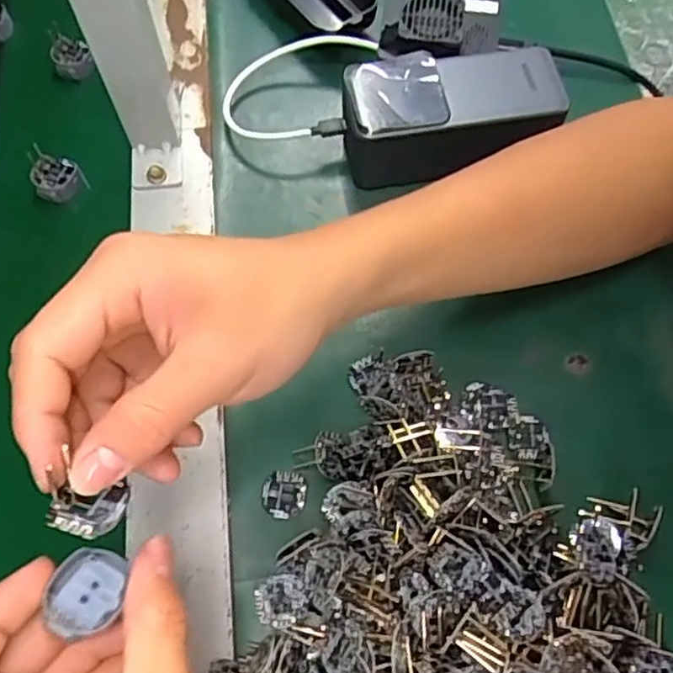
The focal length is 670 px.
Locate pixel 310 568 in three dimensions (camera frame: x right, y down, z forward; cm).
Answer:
(-1.1, 10.6, 30.7)

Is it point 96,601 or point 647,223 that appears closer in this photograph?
point 96,601

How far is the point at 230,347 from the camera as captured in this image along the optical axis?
0.23 metres

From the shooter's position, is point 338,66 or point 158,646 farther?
point 338,66

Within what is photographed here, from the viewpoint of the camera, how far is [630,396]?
36.4cm

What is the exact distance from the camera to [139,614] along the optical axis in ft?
0.71

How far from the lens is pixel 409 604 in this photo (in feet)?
0.96

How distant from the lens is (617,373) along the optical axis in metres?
0.37

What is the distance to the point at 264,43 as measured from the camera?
1.540 feet

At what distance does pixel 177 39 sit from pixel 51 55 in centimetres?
8.2

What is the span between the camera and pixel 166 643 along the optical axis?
0.706ft

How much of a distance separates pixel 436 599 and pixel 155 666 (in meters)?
0.13

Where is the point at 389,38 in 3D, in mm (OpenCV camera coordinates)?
(34, -189, 425)

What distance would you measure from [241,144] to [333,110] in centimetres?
6.6

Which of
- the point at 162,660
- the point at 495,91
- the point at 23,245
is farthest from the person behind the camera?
the point at 23,245

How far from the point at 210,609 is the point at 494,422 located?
17.2cm

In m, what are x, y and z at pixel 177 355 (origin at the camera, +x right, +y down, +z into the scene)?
(-0.052, 0.006, 0.226)

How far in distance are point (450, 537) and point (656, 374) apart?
15.7cm

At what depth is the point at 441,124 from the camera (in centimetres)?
38.1

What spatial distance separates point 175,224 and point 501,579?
271mm

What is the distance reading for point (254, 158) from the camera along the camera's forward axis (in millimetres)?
425

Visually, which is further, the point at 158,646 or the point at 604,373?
the point at 604,373

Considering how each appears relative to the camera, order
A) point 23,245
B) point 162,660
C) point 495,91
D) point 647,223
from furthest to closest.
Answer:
point 23,245, point 495,91, point 647,223, point 162,660
